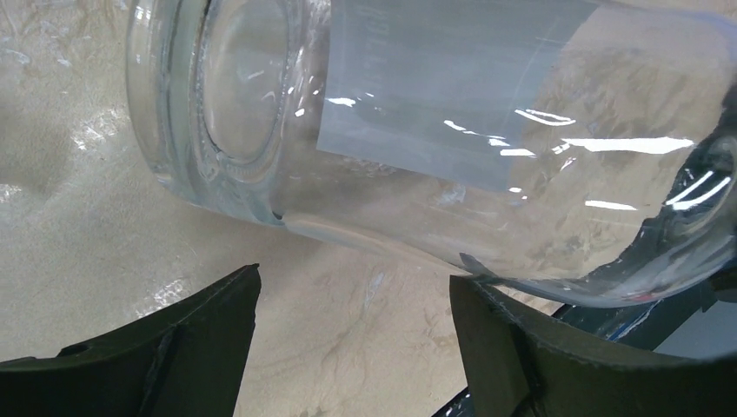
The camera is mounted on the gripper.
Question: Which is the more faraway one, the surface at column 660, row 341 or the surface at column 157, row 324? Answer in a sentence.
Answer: The more distant is the surface at column 660, row 341.

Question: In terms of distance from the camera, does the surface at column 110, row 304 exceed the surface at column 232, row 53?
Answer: Yes

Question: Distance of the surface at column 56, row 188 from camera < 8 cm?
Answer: No

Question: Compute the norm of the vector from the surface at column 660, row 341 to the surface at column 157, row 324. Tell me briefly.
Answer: Close to 41.0 cm.

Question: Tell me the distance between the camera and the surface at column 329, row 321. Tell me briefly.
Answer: Approximately 21.3 cm.

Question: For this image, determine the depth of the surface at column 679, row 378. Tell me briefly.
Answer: Close to 4.4 cm.

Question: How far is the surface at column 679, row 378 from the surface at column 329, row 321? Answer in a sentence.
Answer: That's roughly 18.5 cm.

